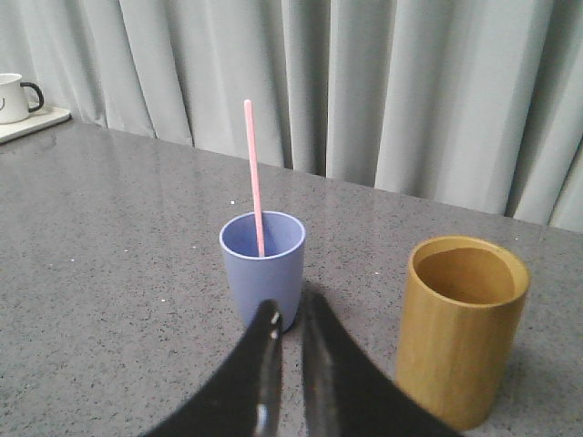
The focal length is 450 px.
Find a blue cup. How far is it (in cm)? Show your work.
Location: (271, 277)
Opposite edges: (226, 266), (302, 272)
Apparent size = sqrt((302 - 226)^2 + (272 - 266)^2) = 76 px
Physical size: about 6.8 cm
Distance from the camera = focal length * physical size / apparent size = 450 * 6.8 / 76 = 40.3 cm
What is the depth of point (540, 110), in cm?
57.4
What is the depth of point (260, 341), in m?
0.09
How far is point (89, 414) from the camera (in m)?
0.37
